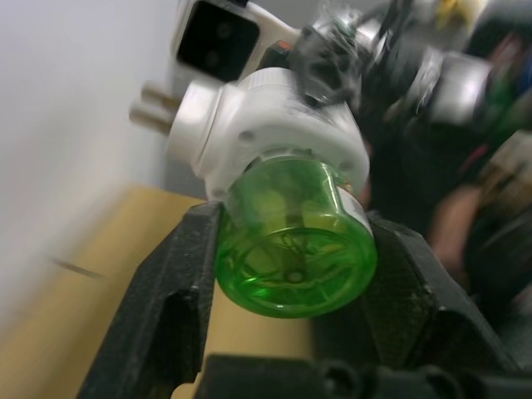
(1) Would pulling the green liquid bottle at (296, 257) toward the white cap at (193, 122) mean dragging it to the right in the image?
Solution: no
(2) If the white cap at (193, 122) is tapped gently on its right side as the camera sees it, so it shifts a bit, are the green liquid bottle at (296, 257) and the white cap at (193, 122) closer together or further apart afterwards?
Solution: further apart
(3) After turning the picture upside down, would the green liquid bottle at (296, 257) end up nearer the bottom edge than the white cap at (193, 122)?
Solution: no
